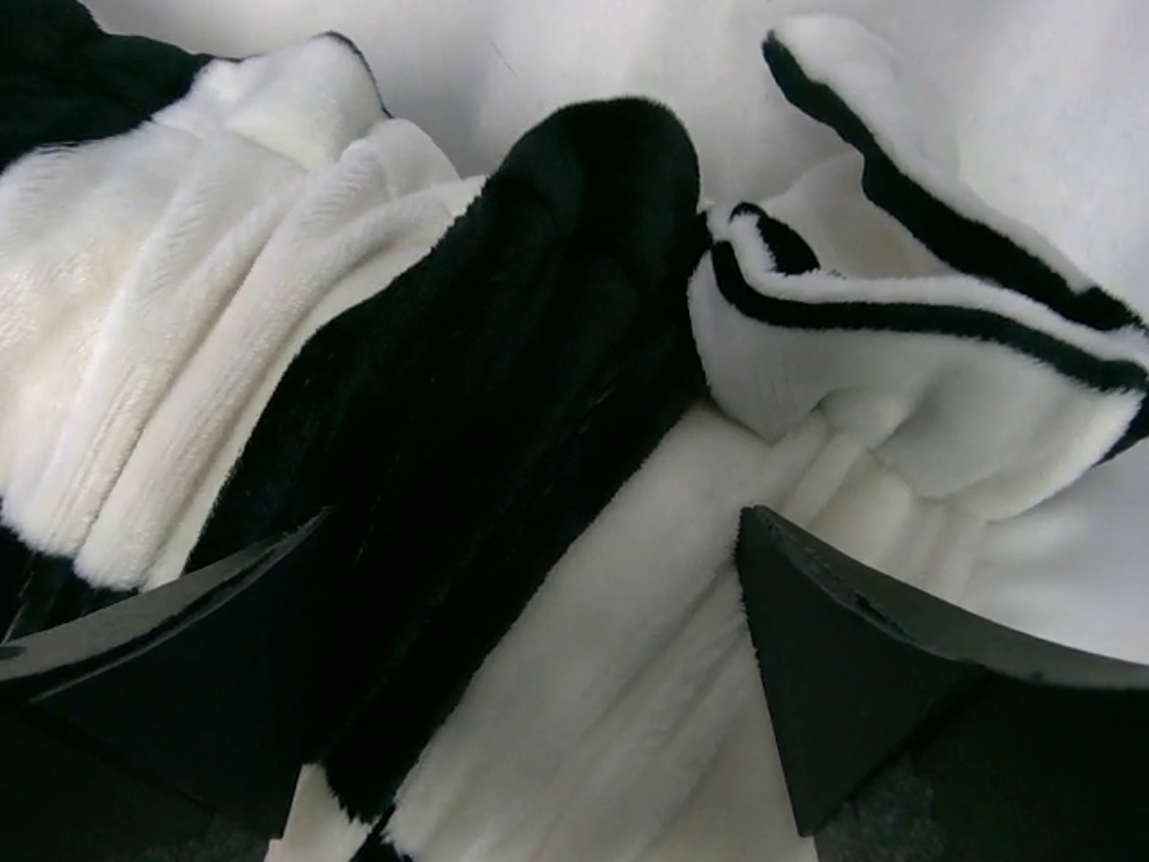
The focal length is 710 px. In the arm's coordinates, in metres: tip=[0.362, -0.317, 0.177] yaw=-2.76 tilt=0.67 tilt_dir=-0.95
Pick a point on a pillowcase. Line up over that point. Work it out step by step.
Pillowcase: at (505, 360)
Where the gripper would land: (545, 518)
Error right in the picture ~ -0.008 m
Error up in the picture ~ 0.033 m
Picture right, in the arm's axes = (cos(yaw), sin(yaw)) = (cos(-2.76), sin(-2.76)) = (-0.928, -0.372)
Picture up, in the arm's axes = (-sin(yaw), cos(yaw)) = (0.372, -0.928)
Move = error right * picture right + error up * picture up = -0.008 * (-0.928, -0.372) + 0.033 * (0.372, -0.928) = (0.020, -0.028) m
Target = tip + move = (0.362, -0.317) + (0.020, -0.028) = (0.382, -0.345) m
Length of the move = sqrt(0.020**2 + (-0.028)**2) = 0.034 m
Lined up before moving (within 0.02 m)? 0.034 >= 0.02, so no
